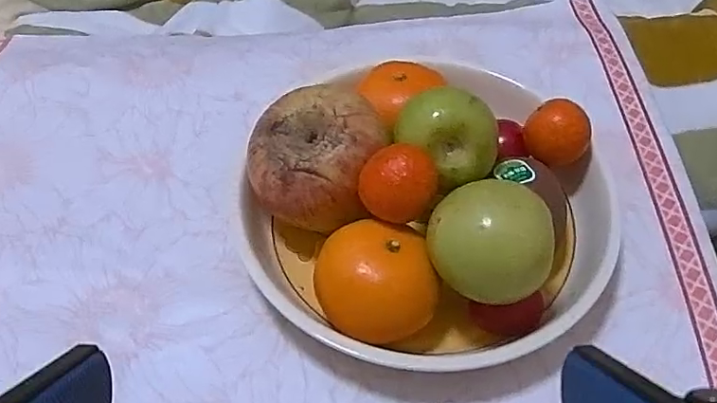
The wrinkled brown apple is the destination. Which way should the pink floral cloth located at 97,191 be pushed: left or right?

right

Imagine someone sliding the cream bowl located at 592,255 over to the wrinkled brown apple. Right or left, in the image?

left

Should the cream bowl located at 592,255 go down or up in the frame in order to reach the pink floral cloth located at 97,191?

up

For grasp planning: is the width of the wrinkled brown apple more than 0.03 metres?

yep

